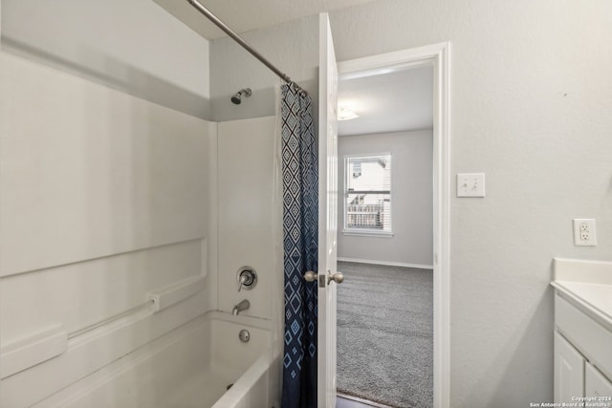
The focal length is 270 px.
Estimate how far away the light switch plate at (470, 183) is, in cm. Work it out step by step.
Edges: (456, 185), (485, 185)
True span ≈ 15.1 cm
Apparent span = 485 - 456 = 29 px
Depth = focal length * true span / apparent span = 270 * 15.1 / 29 = 140.6 cm
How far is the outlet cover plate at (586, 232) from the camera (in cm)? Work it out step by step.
Edges: (584, 218), (584, 246)
True span ≈ 13.0 cm
Apparent span = 246 - 218 = 28 px
Depth = focal length * true span / apparent span = 270 * 13.0 / 28 = 125.4 cm
